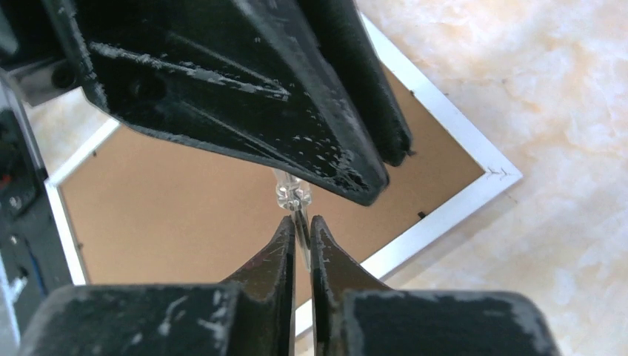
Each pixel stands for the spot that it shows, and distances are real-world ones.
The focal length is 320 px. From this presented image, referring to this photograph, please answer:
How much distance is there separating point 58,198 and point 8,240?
134 mm

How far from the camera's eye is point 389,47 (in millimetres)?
295

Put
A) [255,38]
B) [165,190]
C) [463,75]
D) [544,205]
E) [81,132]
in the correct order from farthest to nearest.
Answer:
[81,132] > [165,190] > [463,75] > [544,205] > [255,38]

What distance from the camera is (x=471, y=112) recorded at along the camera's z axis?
280 millimetres

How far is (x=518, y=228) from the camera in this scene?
0.252 meters

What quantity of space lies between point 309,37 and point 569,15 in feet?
1.028

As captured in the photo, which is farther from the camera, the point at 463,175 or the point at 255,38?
the point at 463,175

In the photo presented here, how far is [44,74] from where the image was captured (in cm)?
8.1

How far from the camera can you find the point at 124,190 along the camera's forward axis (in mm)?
382

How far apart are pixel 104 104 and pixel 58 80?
0.013 m

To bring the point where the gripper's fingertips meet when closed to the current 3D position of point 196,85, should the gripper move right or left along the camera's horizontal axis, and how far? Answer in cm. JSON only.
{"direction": "left", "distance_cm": 2.6}

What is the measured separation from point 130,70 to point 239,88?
31mm

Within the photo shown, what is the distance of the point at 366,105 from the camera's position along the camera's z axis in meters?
0.093

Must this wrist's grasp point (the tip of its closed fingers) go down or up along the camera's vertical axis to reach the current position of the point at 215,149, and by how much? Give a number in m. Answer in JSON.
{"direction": "up", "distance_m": 0.029}

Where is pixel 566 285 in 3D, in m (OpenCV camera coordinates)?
(0.187, 0.078, 0.234)

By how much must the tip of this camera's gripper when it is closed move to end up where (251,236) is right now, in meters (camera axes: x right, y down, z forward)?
(-0.057, 0.034, 0.163)

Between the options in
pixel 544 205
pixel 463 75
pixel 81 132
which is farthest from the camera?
pixel 81 132

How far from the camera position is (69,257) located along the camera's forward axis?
1.276 ft

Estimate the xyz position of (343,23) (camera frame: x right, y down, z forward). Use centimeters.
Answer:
(0.7, -4.0, 8.2)

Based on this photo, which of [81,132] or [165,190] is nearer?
[165,190]

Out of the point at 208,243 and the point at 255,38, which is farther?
the point at 208,243

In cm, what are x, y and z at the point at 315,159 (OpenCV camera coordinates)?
(0.0, -0.5, 7.9)

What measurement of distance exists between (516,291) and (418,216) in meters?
0.092

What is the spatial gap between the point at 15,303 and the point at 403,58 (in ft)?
1.905

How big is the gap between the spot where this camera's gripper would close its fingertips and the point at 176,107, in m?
0.081

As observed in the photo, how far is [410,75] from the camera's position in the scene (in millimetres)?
281

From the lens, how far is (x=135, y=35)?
2.96 inches
